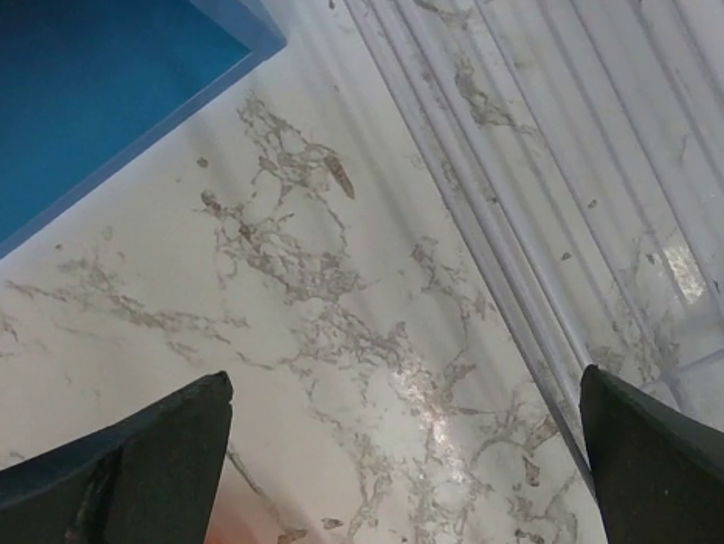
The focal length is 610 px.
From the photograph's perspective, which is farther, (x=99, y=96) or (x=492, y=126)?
(x=99, y=96)

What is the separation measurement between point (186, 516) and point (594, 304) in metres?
0.179

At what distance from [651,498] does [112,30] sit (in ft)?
0.871

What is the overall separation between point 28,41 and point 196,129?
0.259ft

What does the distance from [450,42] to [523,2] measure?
1.25 inches

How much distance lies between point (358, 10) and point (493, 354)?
15.1 centimetres

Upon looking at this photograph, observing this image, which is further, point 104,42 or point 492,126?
point 104,42

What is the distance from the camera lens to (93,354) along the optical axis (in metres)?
0.287

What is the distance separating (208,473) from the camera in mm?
133

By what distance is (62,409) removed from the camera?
0.959ft

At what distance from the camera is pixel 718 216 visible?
22.8 cm

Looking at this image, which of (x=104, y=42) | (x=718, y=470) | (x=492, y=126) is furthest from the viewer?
(x=104, y=42)

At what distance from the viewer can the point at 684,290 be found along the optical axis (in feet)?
0.760

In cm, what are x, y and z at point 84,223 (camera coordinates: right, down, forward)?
(-12.4, -2.1, 28.4)

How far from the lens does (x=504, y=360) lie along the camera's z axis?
0.814ft

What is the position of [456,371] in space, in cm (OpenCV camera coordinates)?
(4.0, 4.2, 25.2)

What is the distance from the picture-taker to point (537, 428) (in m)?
0.247

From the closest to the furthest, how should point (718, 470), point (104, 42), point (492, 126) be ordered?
point (718, 470) → point (492, 126) → point (104, 42)

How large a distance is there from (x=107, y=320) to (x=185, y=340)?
0.038 meters

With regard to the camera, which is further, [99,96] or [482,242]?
[99,96]

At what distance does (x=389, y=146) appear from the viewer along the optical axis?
0.254 meters

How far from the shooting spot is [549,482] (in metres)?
0.247

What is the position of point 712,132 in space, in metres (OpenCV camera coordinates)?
(0.135, -0.054, 0.227)
